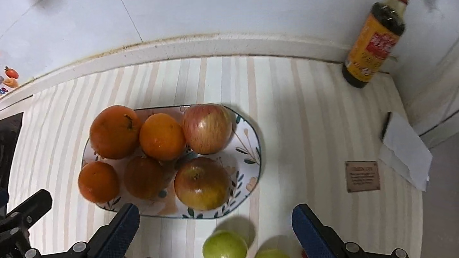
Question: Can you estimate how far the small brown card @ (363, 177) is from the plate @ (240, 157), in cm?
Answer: Just about 20.3 cm.

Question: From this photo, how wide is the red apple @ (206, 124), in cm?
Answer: About 5.8 cm, judging by the image.

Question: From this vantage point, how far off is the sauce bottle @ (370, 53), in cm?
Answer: That's 21.2 cm.

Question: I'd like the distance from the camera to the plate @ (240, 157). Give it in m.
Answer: 0.264 m, roughly.

